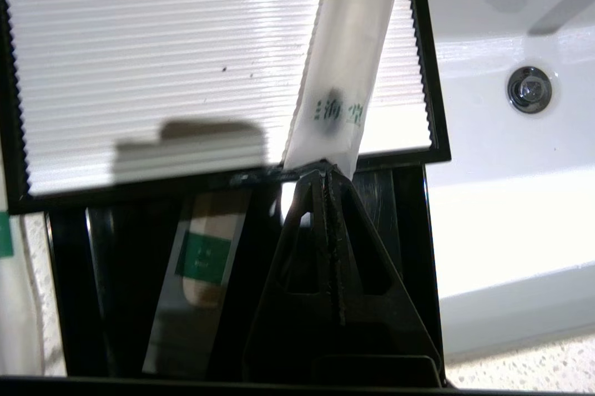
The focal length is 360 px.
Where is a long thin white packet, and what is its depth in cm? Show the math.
Position in the image: (353, 22)
Edges: (307, 75), (372, 90)
Size in the image = sqrt((372 - 307)^2 + (90 - 75)^2) = 67 px
Actual size: about 3.2 cm
Depth = focal length * actual size / size in the image = 360 * 3.2 / 67 = 17.2 cm
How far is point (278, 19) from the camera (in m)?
0.196
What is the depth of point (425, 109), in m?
0.198
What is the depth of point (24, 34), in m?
0.176
